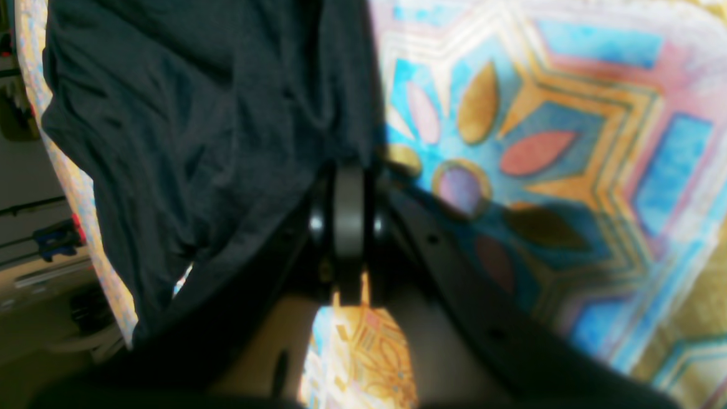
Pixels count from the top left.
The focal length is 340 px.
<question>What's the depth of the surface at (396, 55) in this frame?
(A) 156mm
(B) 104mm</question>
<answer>B</answer>
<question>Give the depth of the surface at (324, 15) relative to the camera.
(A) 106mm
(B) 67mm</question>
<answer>A</answer>
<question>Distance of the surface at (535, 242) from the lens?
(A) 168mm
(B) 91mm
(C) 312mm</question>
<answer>B</answer>
